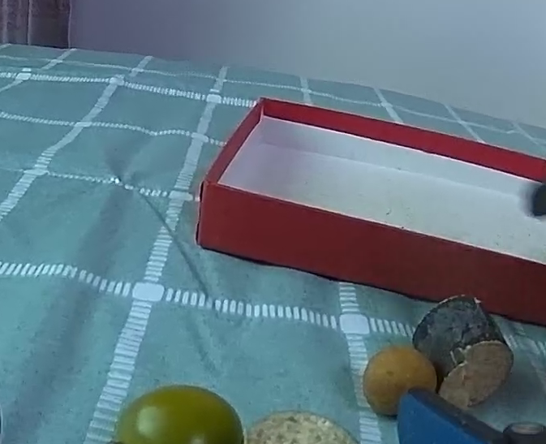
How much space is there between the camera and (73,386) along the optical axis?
19.3cm

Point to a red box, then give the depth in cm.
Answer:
(389,248), 27.9 cm

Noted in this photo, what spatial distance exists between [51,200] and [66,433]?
167mm

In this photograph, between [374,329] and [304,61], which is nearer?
[374,329]

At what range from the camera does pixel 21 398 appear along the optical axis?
0.179 metres

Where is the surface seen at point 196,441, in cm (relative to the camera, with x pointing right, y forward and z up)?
(-1.9, 15.3, -5.8)

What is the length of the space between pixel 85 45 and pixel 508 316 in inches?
48.99

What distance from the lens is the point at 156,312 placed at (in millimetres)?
241

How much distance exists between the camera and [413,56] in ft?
3.780

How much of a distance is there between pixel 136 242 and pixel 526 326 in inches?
7.78

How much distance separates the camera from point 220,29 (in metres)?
1.226

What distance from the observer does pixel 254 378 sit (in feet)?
0.710

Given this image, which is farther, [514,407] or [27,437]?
[514,407]

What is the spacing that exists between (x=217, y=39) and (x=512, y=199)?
3.068 ft

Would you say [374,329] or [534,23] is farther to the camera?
[534,23]

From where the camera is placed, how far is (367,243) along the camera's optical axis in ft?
0.917

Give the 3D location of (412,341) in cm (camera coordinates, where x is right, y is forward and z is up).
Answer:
(5.7, 23.7, -4.7)

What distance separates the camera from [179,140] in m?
0.426

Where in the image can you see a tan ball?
(397, 376)
